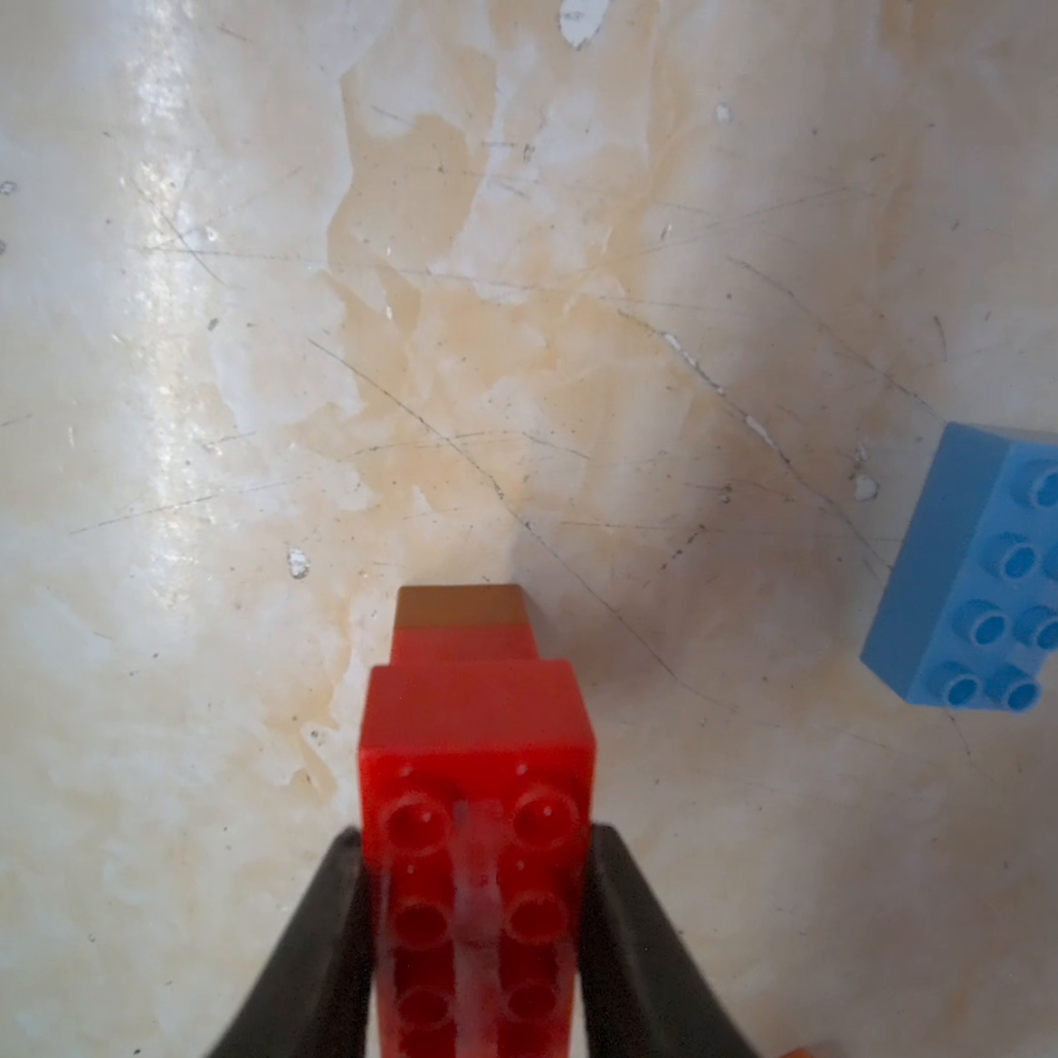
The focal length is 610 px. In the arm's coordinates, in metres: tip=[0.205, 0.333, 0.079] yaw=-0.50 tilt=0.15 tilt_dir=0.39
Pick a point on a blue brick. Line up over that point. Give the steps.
Blue brick: pixel (1027, 495)
Going straight down, the gripper lands at: (473, 881)
Offset right in the image ≈ 0.128 m
Offset up in the image ≈ 0.041 m
Image right, in the arm's axes = (cos(yaw), sin(yaw)) = (cos(-0.50), sin(-0.50)) = (0.878, -0.479)
Image up, in the arm's axes = (-sin(yaw), cos(yaw)) = (0.479, 0.878)
Move = offset right * image right + offset up * image up = 0.128 * (0.878, -0.479) + 0.041 * (0.479, 0.878) = (0.132, -0.025) m
Target = tip + move = (0.205, 0.333) + (0.132, -0.025) = (0.337, 0.308) m
Length of the move = sqrt(0.132^2 + (-0.025)^2) = 0.134 m
Already lined up (within 0.02 m)? 0.134 >= 0.02, so no
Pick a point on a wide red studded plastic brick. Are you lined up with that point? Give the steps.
Wide red studded plastic brick: pixel (478, 740)
Going straight down, the gripper lands at: (473, 881)
Offset right in the image ≈ 0.000 m
Offset up in the image ≈ 0.029 m
Image right, in the arm's axes = (cos(yaw), sin(yaw)) = (cos(-0.50), sin(-0.50)) = (0.878, -0.479)
Image up, in the arm's axes = (-sin(yaw), cos(yaw)) = (0.479, 0.878)
Move = offset right * image right + offset up * image up = 0.000 * (0.878, -0.479) + 0.029 * (0.479, 0.878) = (0.014, 0.025) m
Target = tip + move = (0.205, 0.333) + (0.014, 0.025) = (0.219, 0.358) m
Length of the move = sqrt(0.014^2 + 0.025^2) = 0.029 m
Lined up (within 0.02 m)? 0.029 >= 0.02, so no
